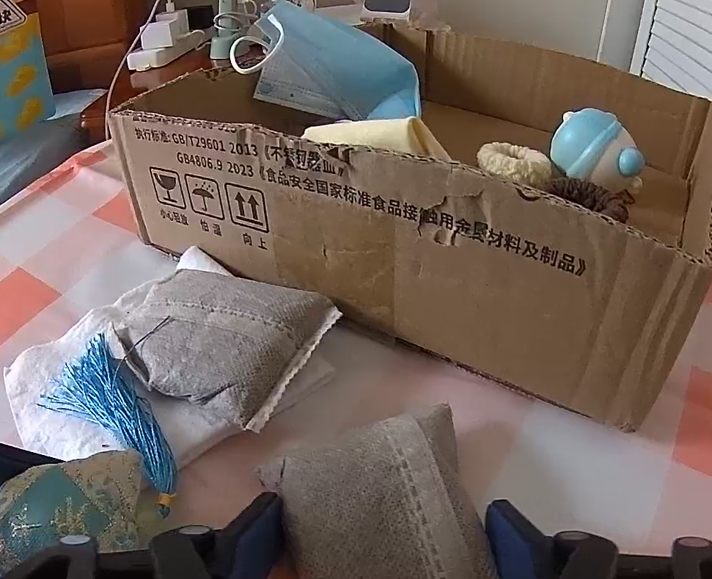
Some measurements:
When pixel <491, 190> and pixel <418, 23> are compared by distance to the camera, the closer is pixel <491, 190>.
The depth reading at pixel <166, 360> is 18.8 centimeters.
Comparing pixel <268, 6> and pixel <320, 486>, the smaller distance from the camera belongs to pixel <320, 486>.
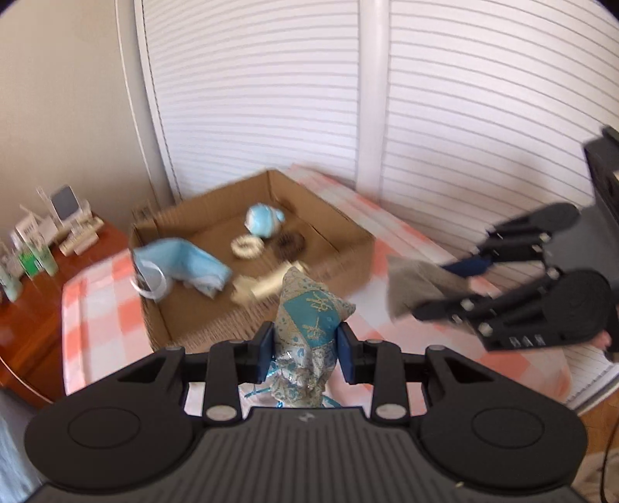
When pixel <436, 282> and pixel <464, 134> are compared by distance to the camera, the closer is pixel <436, 282>.
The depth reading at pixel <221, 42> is 52.0 centimeters.
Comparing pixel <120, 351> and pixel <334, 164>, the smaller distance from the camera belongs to pixel <120, 351>.
